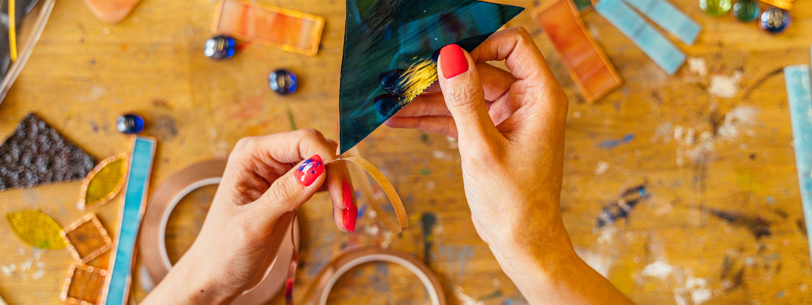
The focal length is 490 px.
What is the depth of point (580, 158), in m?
0.33
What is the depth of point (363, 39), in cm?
23.4
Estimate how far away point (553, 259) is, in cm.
24.9
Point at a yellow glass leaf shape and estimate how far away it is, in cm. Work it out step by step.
Location: (37, 229)
Edge pixels: (6, 214), (67, 245)
Size in the image = √((67 - 6)² + (245 - 214)²) = 68 px
True size ≈ 4.5 cm
Distance from the camera = focal length × true size / size in the image = 490 × 4.5 / 68 = 32.4 cm
